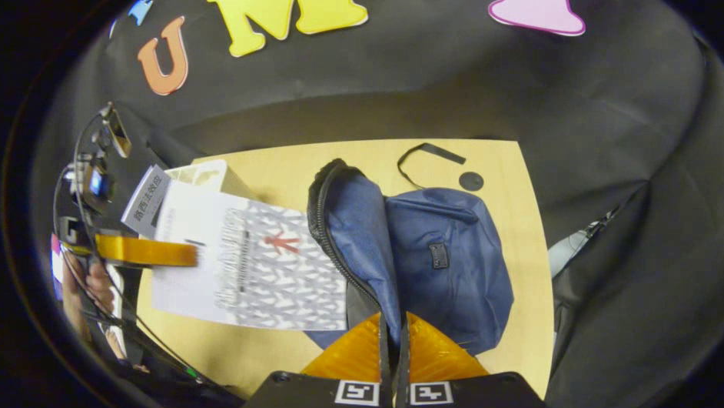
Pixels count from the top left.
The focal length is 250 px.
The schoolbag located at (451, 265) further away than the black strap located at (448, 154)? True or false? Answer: False
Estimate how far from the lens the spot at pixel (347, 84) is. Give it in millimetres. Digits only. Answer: 506
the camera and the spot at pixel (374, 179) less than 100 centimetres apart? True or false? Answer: True
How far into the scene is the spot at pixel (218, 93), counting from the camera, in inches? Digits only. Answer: 23.2
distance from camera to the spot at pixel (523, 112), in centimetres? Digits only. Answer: 45.2
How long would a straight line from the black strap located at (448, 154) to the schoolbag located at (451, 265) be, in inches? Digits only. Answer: 12.9
